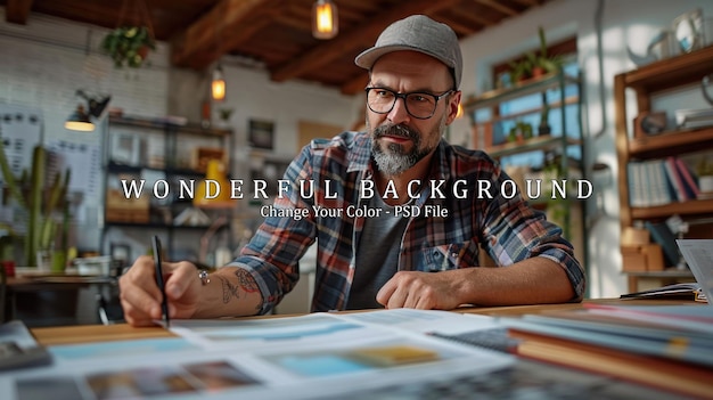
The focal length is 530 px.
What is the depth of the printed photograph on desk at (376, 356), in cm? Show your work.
Edges: (259, 356), (468, 357)
Actual size ≈ 20.6 cm
Size in pixels = √((468 - 259)² + (357 - 356)²) = 209 px
Distance = focal length · actual size / size in pixels = 530 · 20.6 / 209 = 52.2 cm
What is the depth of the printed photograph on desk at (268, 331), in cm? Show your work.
Edges: (179, 335), (367, 327)
Actual size ≈ 24.4 cm
Size in pixels = √((367 - 179)² + (335 - 327)²) = 188 px
Distance = focal length · actual size / size in pixels = 530 · 24.4 / 188 = 68.8 cm
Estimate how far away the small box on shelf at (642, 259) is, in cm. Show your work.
Edges: (621, 258), (664, 258)
Actual size ≈ 28.1 cm
Size in pixels = 664 - 621 = 43 px
Distance = focal length · actual size / size in pixels = 530 · 28.1 / 43 = 346.3 cm
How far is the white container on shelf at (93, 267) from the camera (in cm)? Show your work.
Edges: (74, 263), (110, 264)
Actual size ≈ 26.5 cm
Size in pixels = √((110 - 74)² + (264 - 263)²) = 36 px
Distance = focal length · actual size / size in pixels = 530 · 26.5 / 36 = 390.1 cm
